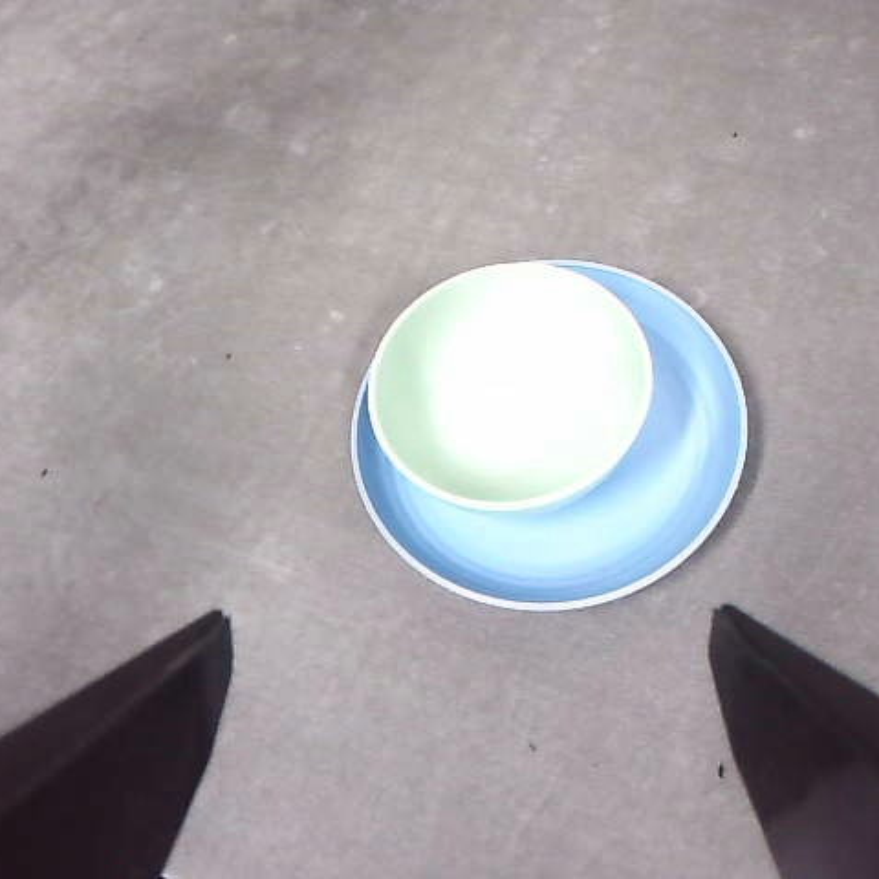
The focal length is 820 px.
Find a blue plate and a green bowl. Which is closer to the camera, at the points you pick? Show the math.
Blue plate: pixel (579, 553), depth: about 40.8 cm
Green bowl: pixel (511, 376), depth: about 46.1 cm
Compare the depths: 40.8 < 46.1
Closer: blue plate
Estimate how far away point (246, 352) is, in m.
0.495
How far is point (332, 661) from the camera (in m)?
0.402
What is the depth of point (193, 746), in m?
0.108
